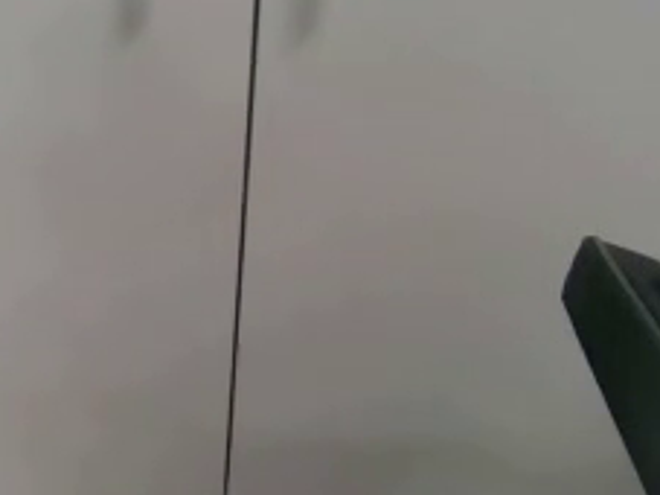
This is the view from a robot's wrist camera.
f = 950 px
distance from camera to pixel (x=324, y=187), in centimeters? 54.1 cm
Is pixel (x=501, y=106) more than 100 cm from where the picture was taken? no
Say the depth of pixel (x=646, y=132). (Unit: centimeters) 53.2 cm
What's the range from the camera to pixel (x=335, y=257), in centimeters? 57.6 cm
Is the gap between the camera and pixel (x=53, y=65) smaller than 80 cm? yes
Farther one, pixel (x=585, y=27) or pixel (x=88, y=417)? pixel (x=88, y=417)
